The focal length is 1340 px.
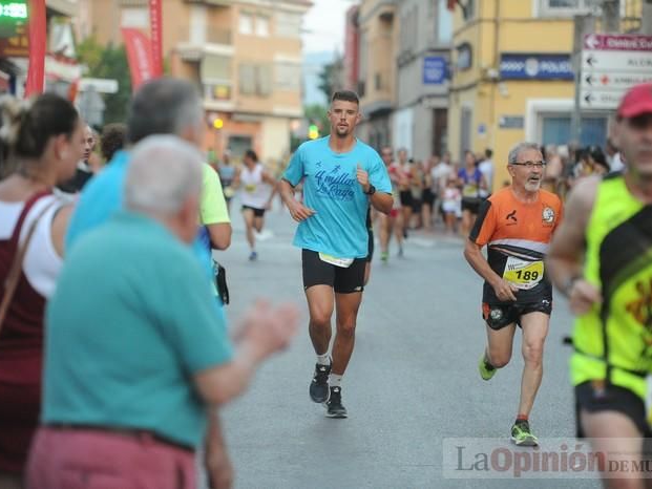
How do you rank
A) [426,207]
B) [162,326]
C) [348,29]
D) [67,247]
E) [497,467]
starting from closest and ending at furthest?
[162,326]
[67,247]
[497,467]
[426,207]
[348,29]

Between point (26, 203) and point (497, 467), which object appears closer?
point (26, 203)

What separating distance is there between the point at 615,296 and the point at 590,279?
108 millimetres

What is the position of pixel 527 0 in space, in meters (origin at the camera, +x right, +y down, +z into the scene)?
(5.51, -6.67, 36.58)

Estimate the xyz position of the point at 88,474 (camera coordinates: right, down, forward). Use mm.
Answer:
(-608, 591, 3443)

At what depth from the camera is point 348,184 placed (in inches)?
356

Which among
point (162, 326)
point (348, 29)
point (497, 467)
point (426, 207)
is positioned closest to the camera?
point (162, 326)

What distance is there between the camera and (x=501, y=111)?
3665 centimetres

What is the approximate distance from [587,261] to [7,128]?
6.83 ft

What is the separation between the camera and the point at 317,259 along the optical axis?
895 cm

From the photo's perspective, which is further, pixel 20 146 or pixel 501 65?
pixel 501 65

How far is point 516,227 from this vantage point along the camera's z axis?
833cm

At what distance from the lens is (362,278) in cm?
911

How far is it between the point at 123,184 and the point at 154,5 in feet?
44.0

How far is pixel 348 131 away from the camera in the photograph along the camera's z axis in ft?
30.0

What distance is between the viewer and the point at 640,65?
2289cm

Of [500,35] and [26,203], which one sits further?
[500,35]

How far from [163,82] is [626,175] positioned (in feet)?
5.71

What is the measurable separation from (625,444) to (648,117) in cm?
113

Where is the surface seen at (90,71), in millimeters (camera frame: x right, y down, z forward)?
(-8453, -6208, 48266)

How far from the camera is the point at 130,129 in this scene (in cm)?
413

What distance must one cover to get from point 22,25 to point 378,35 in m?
40.9

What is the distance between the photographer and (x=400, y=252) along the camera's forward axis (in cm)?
2452
